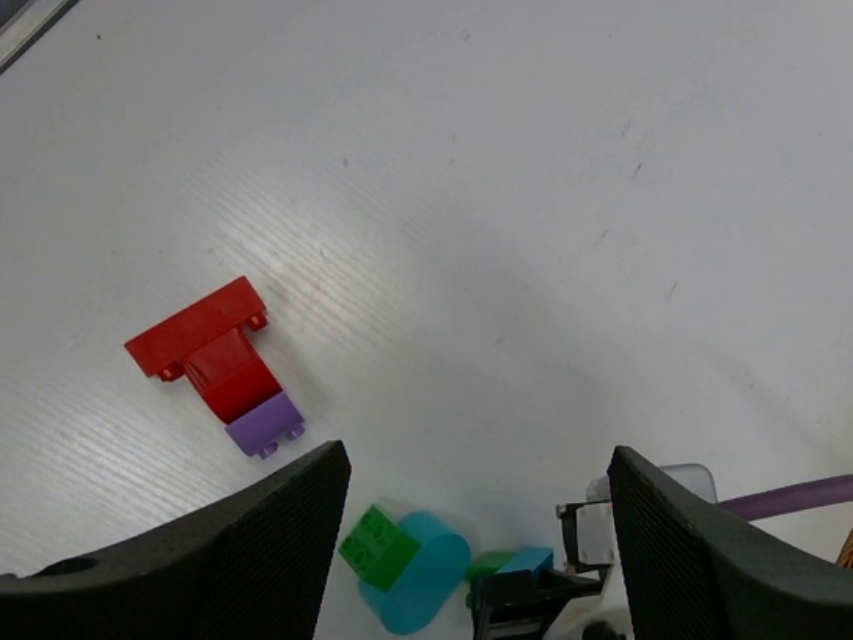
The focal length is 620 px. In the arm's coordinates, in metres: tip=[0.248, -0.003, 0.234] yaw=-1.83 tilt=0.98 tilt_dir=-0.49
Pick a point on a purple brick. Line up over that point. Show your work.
Purple brick: pixel (264, 420)
Going straight down, the gripper lands at: (367, 431)
Offset right in the image: about -0.056 m
Offset up in the image: about 0.007 m
Image right, in the arm's axes = (cos(yaw), sin(yaw)) = (cos(-1.83), sin(-1.83)) = (-0.256, -0.967)
Image up, in the arm's axes = (-sin(yaw), cos(yaw)) = (0.967, -0.256)
Move = offset right * image right + offset up * image up = -0.056 * (-0.256, -0.967) + 0.007 * (0.967, -0.256) = (0.021, 0.052) m
Goal = tip + move = (0.248, -0.003) + (0.021, 0.052) = (0.269, 0.049) m
Distance to move = sqrt(0.021^2 + 0.052^2) = 0.056 m
Lined up to begin with (within 0.02 m)? 0.056 >= 0.02, so no
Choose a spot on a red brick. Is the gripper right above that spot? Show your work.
Red brick: pixel (201, 338)
Going straight down, the gripper lands at: (367, 431)
Offset right in the image: about -0.086 m
Offset up in the image: about 0.046 m
Image right, in the arm's axes = (cos(yaw), sin(yaw)) = (cos(-1.83), sin(-1.83)) = (-0.256, -0.967)
Image up, in the arm's axes = (-sin(yaw), cos(yaw)) = (0.967, -0.256)
Move = offset right * image right + offset up * image up = -0.086 * (-0.256, -0.967) + 0.046 * (0.967, -0.256) = (0.066, 0.071) m
Goal = tip + move = (0.248, -0.003) + (0.066, 0.071) = (0.314, 0.068) m
Distance to move = sqrt(0.066^2 + 0.071^2) = 0.097 m
Lined up (within 0.02 m)? 0.097 >= 0.02, so no
